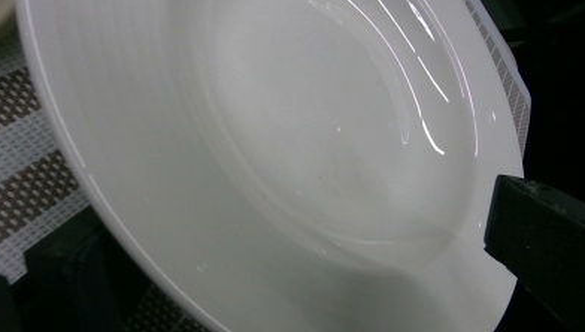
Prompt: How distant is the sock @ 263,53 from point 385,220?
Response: Not in the image.

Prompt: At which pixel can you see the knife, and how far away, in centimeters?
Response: Knife not found.

Prompt: Where in the image do you see the plate, and how far from the camera (in centimeters)?
Response: 281,157, 11.8 centimeters

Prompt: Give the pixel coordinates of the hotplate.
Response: No hotplate visible.

